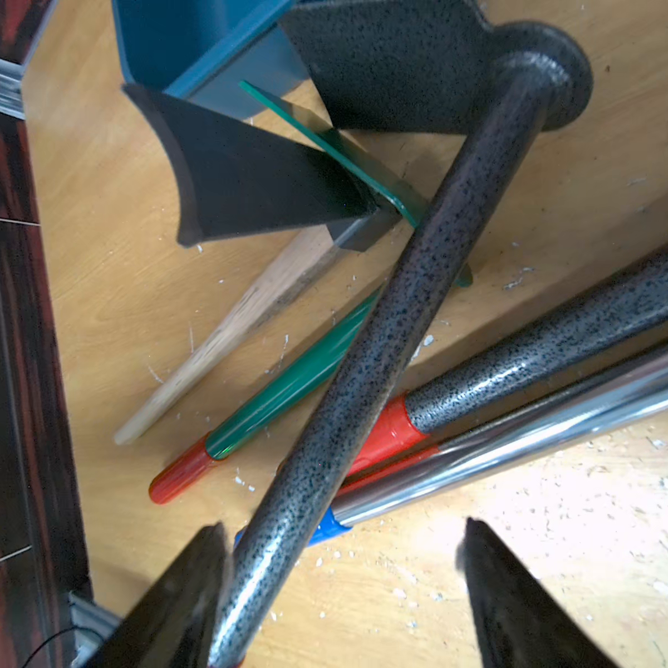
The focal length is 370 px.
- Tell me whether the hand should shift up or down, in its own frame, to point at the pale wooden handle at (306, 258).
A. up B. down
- A.
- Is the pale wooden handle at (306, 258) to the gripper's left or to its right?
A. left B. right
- A.
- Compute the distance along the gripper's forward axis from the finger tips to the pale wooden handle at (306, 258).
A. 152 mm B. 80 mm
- A.
